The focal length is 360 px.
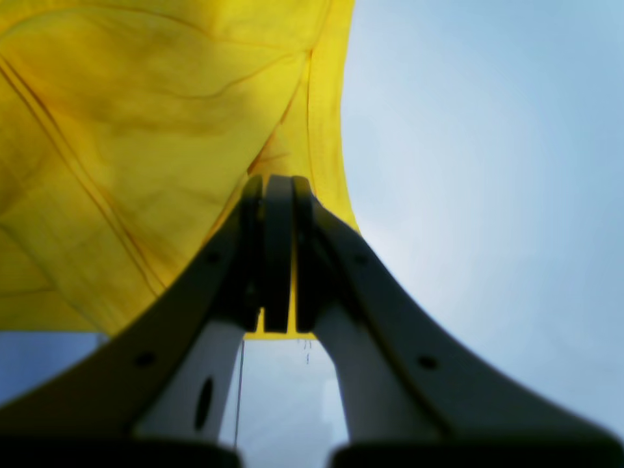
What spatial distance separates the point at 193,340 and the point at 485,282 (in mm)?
177

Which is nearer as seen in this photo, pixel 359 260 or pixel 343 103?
pixel 359 260

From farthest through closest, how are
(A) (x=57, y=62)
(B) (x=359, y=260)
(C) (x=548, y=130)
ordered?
(C) (x=548, y=130) → (A) (x=57, y=62) → (B) (x=359, y=260)

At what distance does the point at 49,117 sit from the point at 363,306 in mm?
151

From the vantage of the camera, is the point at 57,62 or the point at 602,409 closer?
the point at 57,62

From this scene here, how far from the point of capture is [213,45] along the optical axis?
14.1 cm

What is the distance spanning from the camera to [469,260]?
0.633 feet

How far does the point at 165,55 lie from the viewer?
5.45 inches

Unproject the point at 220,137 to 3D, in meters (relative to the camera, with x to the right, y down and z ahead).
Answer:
(-0.039, -0.041, 0.149)

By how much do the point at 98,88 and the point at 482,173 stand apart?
18.0 cm

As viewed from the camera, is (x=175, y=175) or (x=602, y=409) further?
(x=602, y=409)

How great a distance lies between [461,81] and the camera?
0.567 feet

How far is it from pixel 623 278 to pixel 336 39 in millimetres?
199

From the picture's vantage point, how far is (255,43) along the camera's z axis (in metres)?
0.143

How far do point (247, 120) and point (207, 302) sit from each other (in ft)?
0.332

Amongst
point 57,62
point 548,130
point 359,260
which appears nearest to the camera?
point 359,260

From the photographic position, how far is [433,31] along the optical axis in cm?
16.7

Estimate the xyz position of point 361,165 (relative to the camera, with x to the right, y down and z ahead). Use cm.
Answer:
(2.4, -3.3, 17.6)

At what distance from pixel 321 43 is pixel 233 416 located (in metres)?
0.194

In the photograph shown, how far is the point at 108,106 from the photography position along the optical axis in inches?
5.59

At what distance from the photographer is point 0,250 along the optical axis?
5.85 inches

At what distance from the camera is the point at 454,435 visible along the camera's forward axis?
46 millimetres

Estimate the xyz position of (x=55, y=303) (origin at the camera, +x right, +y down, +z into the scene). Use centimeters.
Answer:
(-11.9, 3.2, 15.6)
